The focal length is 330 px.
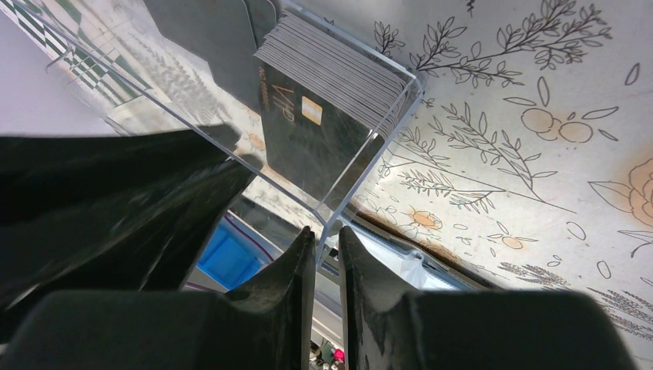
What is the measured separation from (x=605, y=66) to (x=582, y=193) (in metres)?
0.048

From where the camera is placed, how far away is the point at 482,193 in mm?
143

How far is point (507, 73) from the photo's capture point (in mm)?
95

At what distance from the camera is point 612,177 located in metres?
0.100

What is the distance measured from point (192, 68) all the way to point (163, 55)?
32 mm

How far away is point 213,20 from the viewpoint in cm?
15.7

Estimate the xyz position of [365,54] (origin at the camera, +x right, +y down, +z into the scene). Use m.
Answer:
(0.013, -0.047, 0.116)

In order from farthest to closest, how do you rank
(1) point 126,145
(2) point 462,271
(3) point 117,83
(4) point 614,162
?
(3) point 117,83 > (2) point 462,271 > (1) point 126,145 > (4) point 614,162

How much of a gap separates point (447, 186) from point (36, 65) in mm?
756

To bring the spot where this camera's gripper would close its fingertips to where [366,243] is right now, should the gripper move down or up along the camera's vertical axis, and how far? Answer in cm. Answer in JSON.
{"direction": "down", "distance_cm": 2.2}

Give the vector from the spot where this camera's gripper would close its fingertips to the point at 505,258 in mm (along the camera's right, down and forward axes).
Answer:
(92, 18, 22)

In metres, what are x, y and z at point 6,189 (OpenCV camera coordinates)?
(-0.090, 0.000, 0.092)

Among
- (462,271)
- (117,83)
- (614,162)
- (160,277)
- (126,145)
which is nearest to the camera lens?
(614,162)

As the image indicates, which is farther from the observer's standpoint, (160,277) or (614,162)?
(160,277)

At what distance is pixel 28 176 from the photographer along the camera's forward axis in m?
0.095

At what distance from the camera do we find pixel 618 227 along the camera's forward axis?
0.369ft

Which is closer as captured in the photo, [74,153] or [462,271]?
[74,153]

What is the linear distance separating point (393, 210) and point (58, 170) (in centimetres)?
16.3

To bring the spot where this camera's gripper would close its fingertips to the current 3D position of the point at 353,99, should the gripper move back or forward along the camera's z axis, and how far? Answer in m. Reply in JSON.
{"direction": "back", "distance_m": 0.041}

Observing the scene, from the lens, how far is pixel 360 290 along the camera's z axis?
0.249 feet

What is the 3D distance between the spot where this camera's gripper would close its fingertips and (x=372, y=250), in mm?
111

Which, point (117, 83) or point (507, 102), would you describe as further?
point (117, 83)

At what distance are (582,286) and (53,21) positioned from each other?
471 mm

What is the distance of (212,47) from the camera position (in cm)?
17.7

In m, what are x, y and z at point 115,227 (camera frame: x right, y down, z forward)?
(-0.066, 0.012, 0.102)

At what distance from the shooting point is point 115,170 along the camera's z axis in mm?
111

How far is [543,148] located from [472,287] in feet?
0.406
